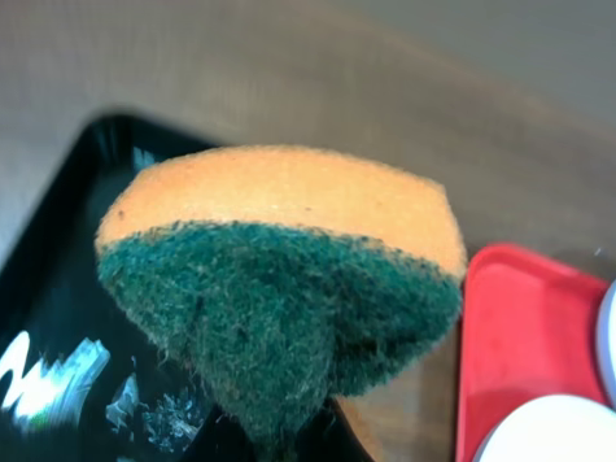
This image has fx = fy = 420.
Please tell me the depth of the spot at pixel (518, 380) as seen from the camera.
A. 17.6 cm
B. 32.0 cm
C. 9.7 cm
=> B.
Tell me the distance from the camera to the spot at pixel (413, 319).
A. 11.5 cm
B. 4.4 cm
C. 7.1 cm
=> C.
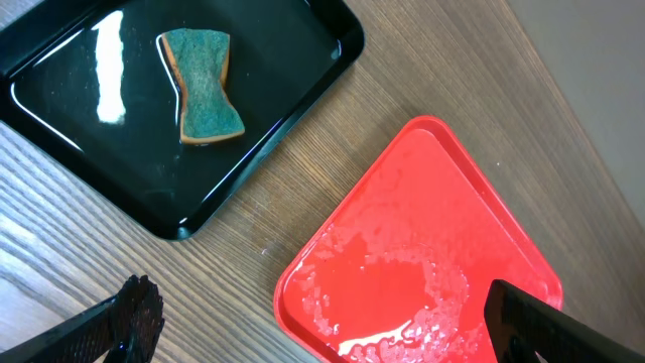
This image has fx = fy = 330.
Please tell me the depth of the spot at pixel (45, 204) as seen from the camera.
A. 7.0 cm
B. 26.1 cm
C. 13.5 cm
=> B.
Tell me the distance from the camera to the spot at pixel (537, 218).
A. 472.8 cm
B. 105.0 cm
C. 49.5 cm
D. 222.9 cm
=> C.
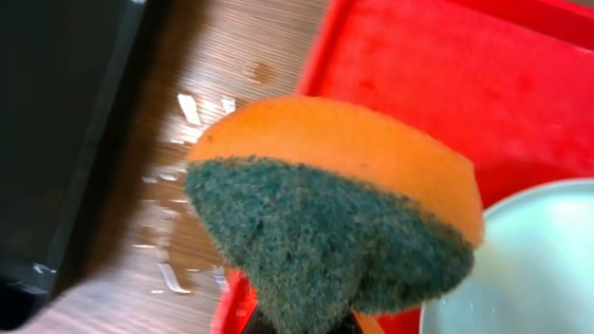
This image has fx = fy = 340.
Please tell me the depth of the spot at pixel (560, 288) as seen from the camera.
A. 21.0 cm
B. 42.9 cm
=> A.
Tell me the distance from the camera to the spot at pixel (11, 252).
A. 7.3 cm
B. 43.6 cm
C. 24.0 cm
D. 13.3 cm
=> C.
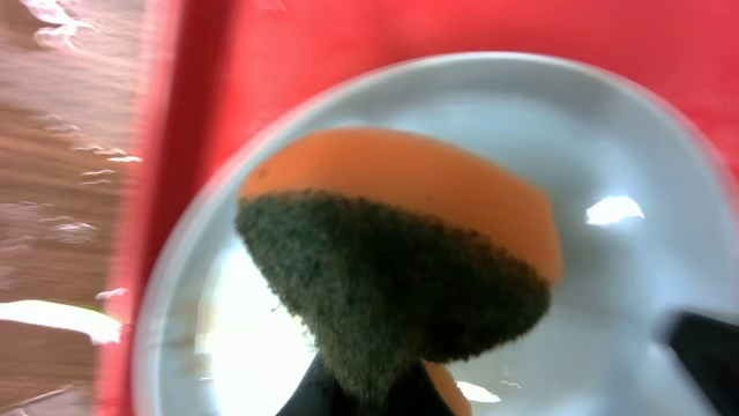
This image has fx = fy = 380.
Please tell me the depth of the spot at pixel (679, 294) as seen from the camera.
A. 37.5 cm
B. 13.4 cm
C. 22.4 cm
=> B.
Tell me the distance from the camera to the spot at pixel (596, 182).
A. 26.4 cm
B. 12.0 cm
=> B.
